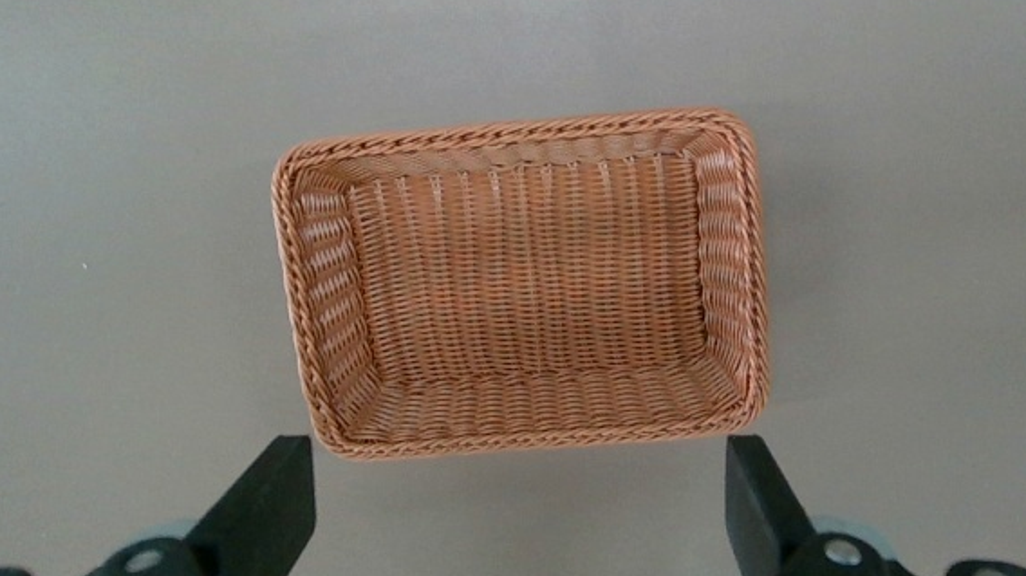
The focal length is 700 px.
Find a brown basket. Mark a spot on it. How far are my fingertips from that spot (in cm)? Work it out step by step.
Where the fingertips would meet: at (521, 451), depth ≈ 16.4 cm
Brown basket: at (517, 282), depth ≈ 56.4 cm
Ahead = object depth - fingertip depth = 56.4 - 16.4 = 40.0 cm
Right of the fingertips ≈ -2.8 cm
Down from the fingertips ≈ 1.5 cm
Distance = sqrt(ahead^2 + right^2 + down^2) = sqrt(40.0^2 + (-2.8)^2 + 1.5^2) = 40.1 cm
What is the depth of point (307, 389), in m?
0.519
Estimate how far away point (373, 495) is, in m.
0.599
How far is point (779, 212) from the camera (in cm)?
55.8
